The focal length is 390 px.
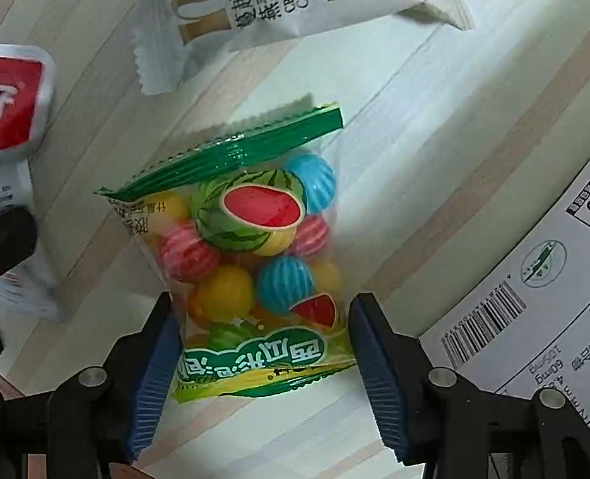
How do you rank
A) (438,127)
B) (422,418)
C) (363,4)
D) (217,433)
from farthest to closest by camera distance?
(217,433)
(438,127)
(363,4)
(422,418)

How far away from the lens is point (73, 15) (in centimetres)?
9.6

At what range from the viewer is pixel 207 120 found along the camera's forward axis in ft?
0.382

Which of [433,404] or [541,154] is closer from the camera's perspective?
[433,404]

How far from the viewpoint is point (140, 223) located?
0.102 m

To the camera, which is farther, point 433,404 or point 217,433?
point 217,433

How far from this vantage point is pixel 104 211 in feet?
0.428

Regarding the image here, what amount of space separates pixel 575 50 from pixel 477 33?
46 mm

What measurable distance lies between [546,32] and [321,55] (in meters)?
0.084

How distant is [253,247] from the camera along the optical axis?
102 mm

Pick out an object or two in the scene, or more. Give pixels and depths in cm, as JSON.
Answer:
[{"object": "candy-ball bag", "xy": [253, 253], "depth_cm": 10.3}]

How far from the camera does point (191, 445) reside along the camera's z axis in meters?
0.184

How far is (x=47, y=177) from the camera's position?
0.123 meters

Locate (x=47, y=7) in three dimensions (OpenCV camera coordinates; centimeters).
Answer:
(-8.2, -7.5, 9.3)

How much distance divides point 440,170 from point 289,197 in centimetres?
5.6

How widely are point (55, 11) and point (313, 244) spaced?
11.3 cm

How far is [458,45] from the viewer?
0.105 metres

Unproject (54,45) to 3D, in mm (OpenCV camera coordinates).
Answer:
(-80, -64, 101)
